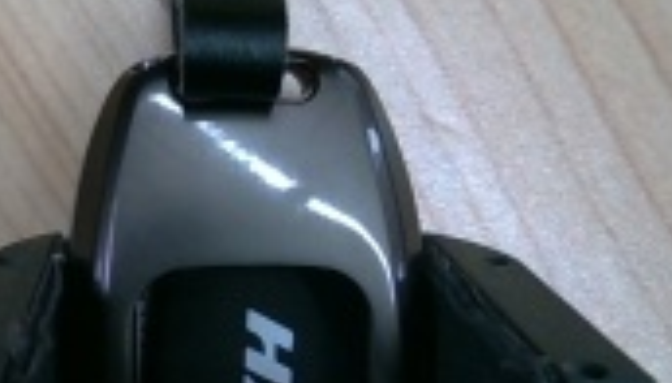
> distance the spot at pixel (52, 48) and the spot at pixel (642, 123)
Report lengths in cm. Reply in plain English.
The distance of the spot at pixel (52, 48) from the spot at pixel (642, 123) is about 7.7cm.
> In this image, is the glossy dark grey key fob located at (244, 373) over 10cm away from the camera? Reply YES or NO.
NO.
> Could you check which is nearer to the camera, the spot at pixel (115, 52) or the black strap located at (228, 21)? Reply in plain English.
Between the spot at pixel (115, 52) and the black strap located at (228, 21), the lens is nearest to the black strap located at (228, 21).
> Depth of the spot at pixel (52, 48) from the viewer, in cm? Reply in plain English.
Seen from the camera, the spot at pixel (52, 48) lies at a depth of 10.7cm.
> dist the glossy dark grey key fob located at (244, 373) to the black strap located at (228, 21), in cm? Reply in plain English.
The distance of the glossy dark grey key fob located at (244, 373) from the black strap located at (228, 21) is about 3.3cm.
> Can you tell how far the spot at pixel (21, 224) is from the camera, in cm? Reply in plain English.
Seen from the camera, the spot at pixel (21, 224) lies at a depth of 10.5cm.
> How much distance separates the camera from the spot at pixel (396, 64), in cm? Reply in plain English.
As far as I can tell, the spot at pixel (396, 64) is 11.5cm from the camera.
